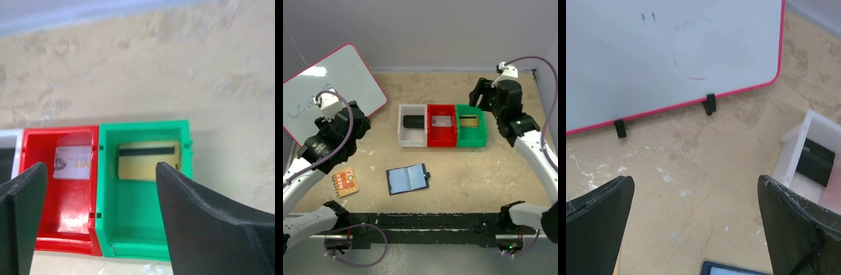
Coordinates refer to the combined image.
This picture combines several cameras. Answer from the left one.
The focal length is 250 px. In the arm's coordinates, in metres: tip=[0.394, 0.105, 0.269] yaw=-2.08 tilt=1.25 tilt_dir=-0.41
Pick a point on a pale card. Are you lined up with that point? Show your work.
Pale card: at (73, 162)
Spot straight below the gripper: (148, 205)
Error right in the image ≈ -0.122 m
Error up in the image ≈ 0.074 m
Image right, in the arm's axes = (cos(yaw), sin(yaw)) = (cos(-2.08), sin(-2.08)) = (-0.487, -0.873)
Image up, in the arm's axes = (-sin(yaw), cos(yaw)) = (0.873, -0.487)
Move = error right × image right + error up × image up = -0.122 × (-0.487, -0.873) + 0.074 × (0.873, -0.487) = (0.124, 0.070) m
Goal = tip + move = (0.394, 0.105) + (0.124, 0.070) = (0.518, 0.175) m
Distance to move = √(0.124² + 0.070²) = 0.142 m
Lined up (within 0.02 m)? 0.142 ≥ 0.02, so no
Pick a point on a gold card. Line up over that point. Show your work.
Gold card: at (147, 160)
Spot straight below the gripper: (148, 205)
Error right in the image ≈ 0.005 m
Error up in the image ≈ 0.066 m
Image right, in the arm's axes = (cos(yaw), sin(yaw)) = (cos(-2.08), sin(-2.08)) = (-0.487, -0.873)
Image up, in the arm's axes = (-sin(yaw), cos(yaw)) = (0.873, -0.487)
Move = error right × image right + error up × image up = 0.005 × (-0.487, -0.873) + 0.066 × (0.873, -0.487) = (0.055, -0.037) m
Goal = tip + move = (0.394, 0.105) + (0.055, -0.037) = (0.449, 0.068) m
Distance to move = √(0.055² + (-0.037)²) = 0.066 m
Lined up to begin with (within 0.02 m)? 0.066 ≥ 0.02, so no
